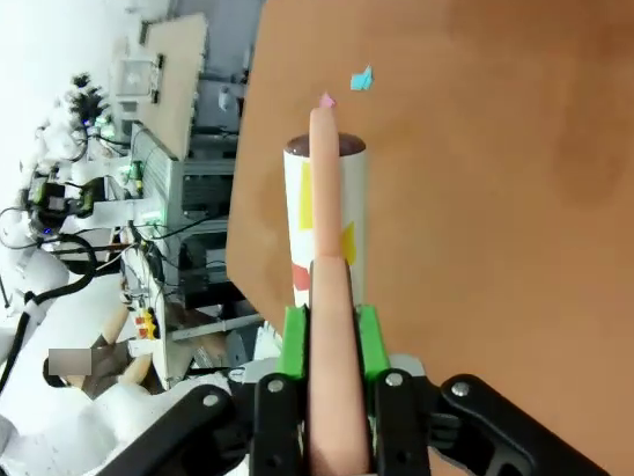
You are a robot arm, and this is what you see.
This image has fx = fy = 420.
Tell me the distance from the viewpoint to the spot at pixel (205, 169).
I'd estimate 1.760 m.
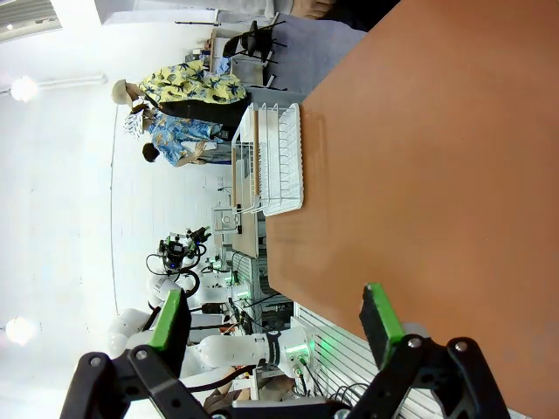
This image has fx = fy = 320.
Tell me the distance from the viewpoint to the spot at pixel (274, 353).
I'd estimate 1.032 m.
